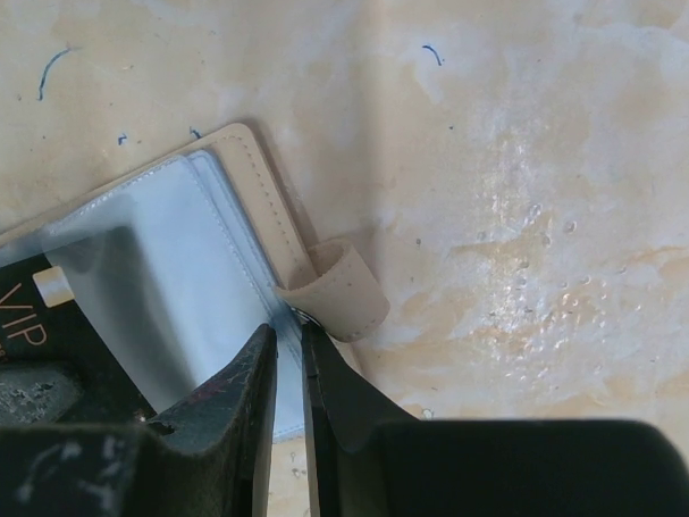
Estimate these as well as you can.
Operator: Looking at this photo, is the surface at (603,335) or the surface at (193,433) farther from where the picture was taken?
Robot: The surface at (603,335)
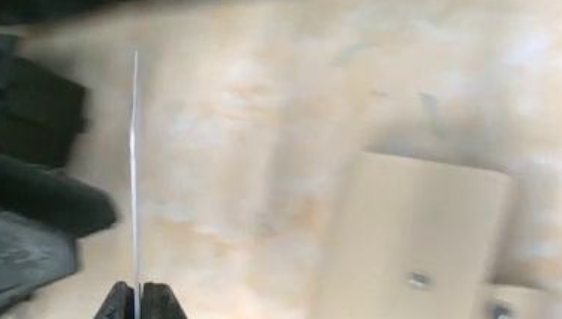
Operator: Looking at this photo, is the surface at (383,33) or the surface at (69,50) farther from where the picture was taken?
Robot: The surface at (69,50)
